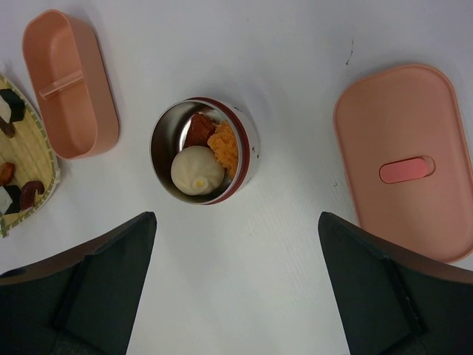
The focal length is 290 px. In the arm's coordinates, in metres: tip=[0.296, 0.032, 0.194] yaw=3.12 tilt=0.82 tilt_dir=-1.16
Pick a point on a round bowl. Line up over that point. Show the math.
Round bowl: pixel (170, 132)
Going straight down, the gripper lands at: (307, 175)
Gap right in the picture ≈ -0.148 m
Gap up in the picture ≈ 0.047 m
Picture right, in the arm's axes = (cos(yaw), sin(yaw)) = (cos(3.12), sin(3.12)) = (-1.000, 0.022)
Picture up, in the arm's axes = (-sin(yaw), cos(yaw)) = (-0.022, -1.000)
Move = gap right × picture right + gap up × picture up = -0.148 × (-1.000, 0.022) + 0.047 × (-0.022, -1.000) = (0.147, -0.050) m
Goal = tip + move = (0.296, 0.032) + (0.147, -0.050) = (0.443, -0.018) m
Distance to move = √(0.147² + (-0.050)²) = 0.155 m
Lined up already (within 0.02 m)? 0.155 ≥ 0.02, so no
